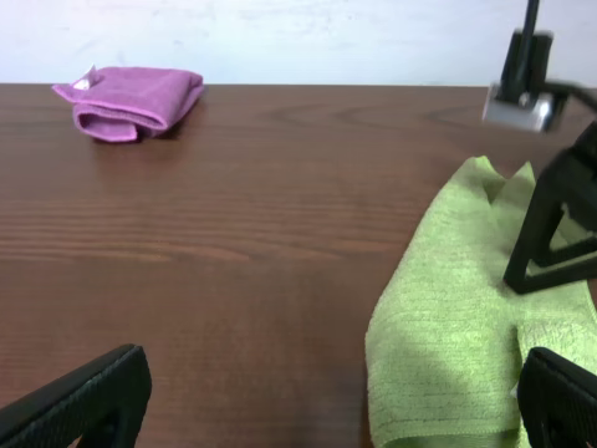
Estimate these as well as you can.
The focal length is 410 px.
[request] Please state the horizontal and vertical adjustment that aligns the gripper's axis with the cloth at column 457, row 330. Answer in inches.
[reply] Right: 3.2 inches / down: 4.1 inches.
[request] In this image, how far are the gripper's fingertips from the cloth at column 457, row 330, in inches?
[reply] About 7.5 inches.
